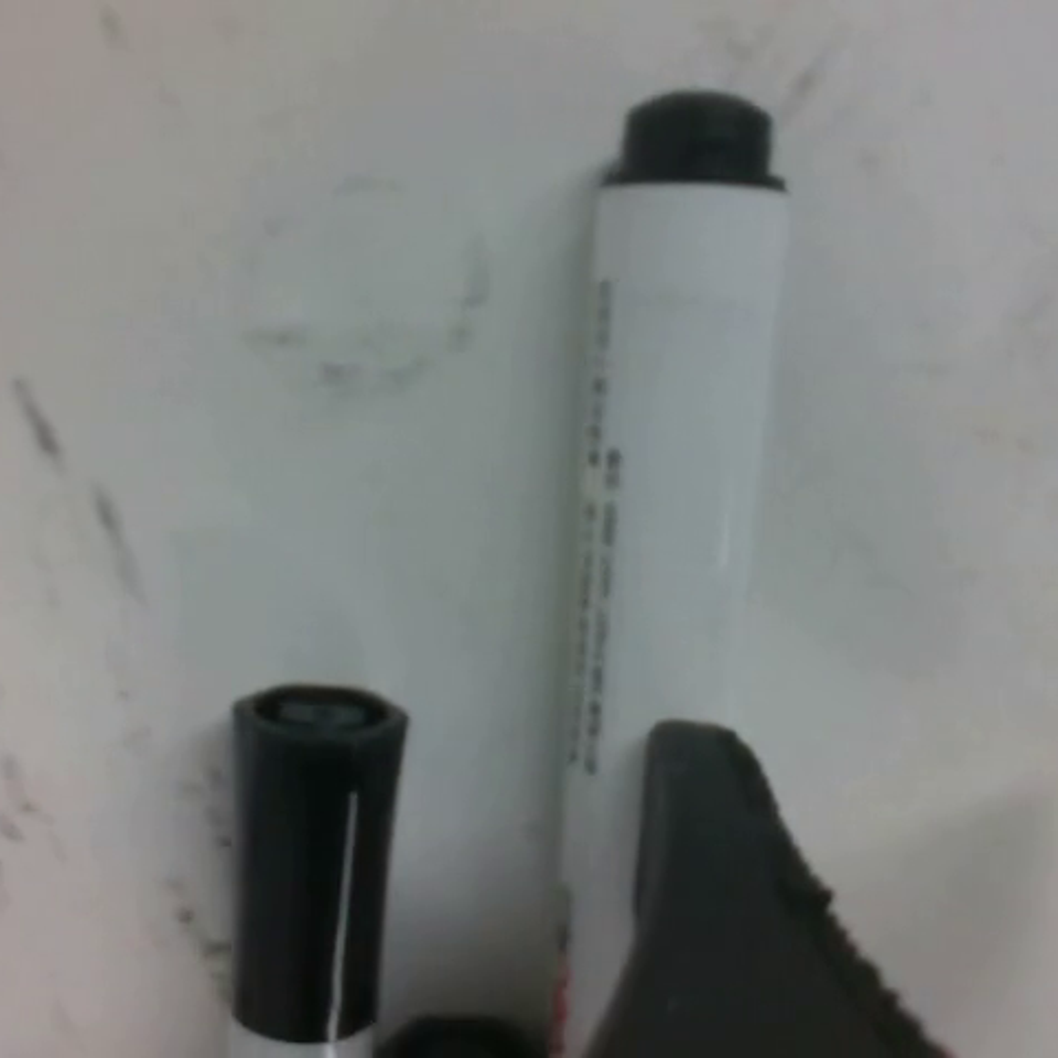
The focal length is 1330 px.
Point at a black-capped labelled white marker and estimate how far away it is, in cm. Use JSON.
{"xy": [316, 862], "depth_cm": 12.4}
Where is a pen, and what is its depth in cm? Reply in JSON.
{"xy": [675, 441], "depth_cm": 11.9}
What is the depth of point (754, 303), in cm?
11.7
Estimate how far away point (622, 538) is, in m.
0.122
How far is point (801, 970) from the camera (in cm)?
7.1
